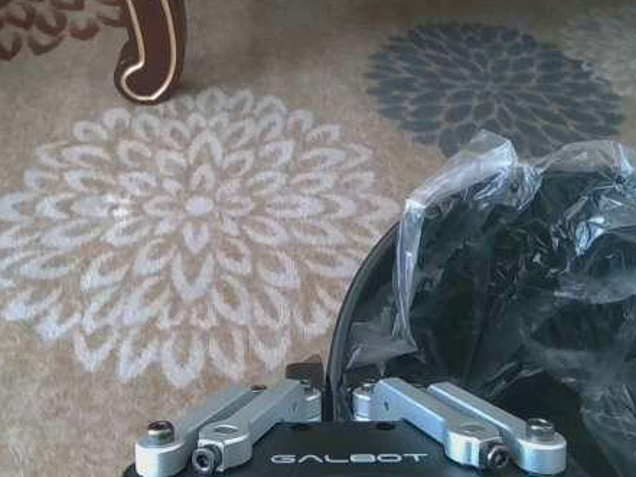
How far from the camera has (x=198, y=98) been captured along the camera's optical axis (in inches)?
30.62

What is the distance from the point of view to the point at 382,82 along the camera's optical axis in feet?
2.75

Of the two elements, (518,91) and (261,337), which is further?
(518,91)

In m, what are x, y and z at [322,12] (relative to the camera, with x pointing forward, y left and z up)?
(0.954, -0.007, 0.379)

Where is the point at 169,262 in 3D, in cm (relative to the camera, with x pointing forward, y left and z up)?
(59.6, 15.7, -2.6)

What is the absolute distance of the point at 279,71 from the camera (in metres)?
0.84

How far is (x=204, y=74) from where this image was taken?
816mm

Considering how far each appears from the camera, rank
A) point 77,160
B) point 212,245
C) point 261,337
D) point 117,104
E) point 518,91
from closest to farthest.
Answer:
point 261,337 → point 212,245 → point 77,160 → point 117,104 → point 518,91

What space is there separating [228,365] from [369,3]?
2.363 feet

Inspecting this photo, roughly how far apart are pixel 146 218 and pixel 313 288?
0.678 feet

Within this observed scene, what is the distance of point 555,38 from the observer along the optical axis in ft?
3.15

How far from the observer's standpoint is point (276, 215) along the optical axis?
651 millimetres

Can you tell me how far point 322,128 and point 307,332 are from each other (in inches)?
12.26

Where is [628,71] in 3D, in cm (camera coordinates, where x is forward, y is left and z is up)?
(91.3, -49.1, 26.5)

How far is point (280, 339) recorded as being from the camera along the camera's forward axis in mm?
548

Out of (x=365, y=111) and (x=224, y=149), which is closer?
(x=224, y=149)

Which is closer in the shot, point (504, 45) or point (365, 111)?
point (365, 111)

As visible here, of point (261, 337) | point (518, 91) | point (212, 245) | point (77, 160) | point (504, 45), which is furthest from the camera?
point (504, 45)

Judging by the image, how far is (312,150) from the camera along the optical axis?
28.68 inches

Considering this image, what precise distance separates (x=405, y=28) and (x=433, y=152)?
12.10 inches

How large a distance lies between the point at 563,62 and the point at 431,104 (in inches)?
10.46

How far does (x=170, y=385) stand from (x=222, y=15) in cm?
65.0

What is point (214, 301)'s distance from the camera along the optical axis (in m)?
0.57
